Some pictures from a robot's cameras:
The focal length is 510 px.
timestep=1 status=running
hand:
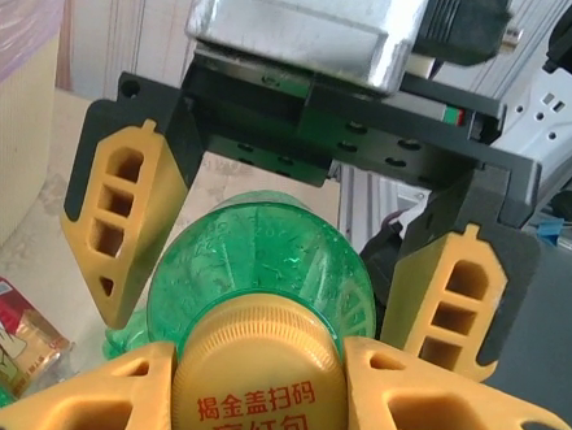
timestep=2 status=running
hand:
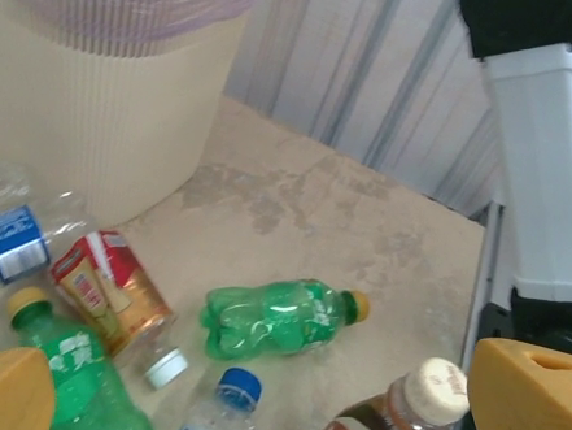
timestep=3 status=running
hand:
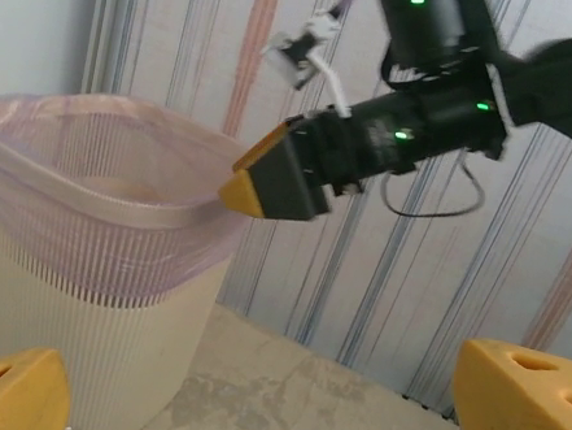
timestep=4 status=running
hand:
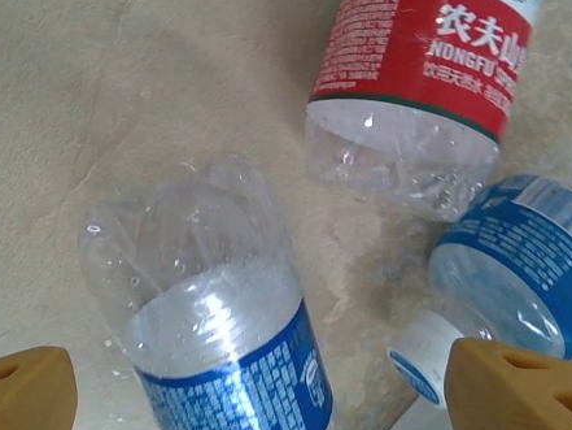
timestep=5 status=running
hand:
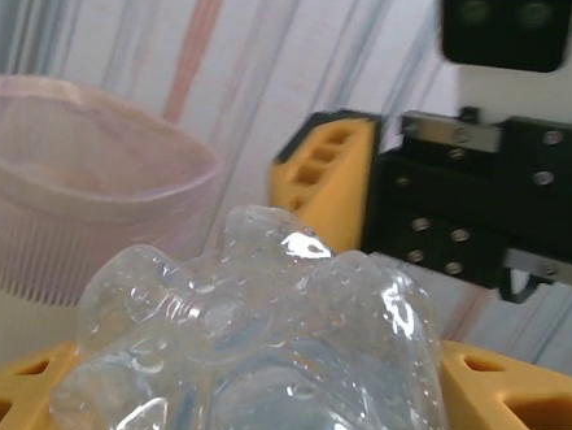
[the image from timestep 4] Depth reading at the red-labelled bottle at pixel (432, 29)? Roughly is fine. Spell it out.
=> fourteen centimetres
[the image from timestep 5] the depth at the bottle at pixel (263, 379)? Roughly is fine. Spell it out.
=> six centimetres
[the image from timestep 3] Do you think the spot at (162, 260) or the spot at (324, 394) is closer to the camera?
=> the spot at (162, 260)
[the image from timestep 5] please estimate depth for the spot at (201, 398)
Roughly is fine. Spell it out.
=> six centimetres
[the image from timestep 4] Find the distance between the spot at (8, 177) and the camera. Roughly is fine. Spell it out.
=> fifteen centimetres
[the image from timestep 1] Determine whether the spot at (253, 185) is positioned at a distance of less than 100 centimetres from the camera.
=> yes
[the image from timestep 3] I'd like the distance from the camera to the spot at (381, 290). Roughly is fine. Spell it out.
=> seventy-nine centimetres
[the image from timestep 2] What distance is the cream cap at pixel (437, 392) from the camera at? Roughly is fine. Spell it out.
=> twenty-seven centimetres
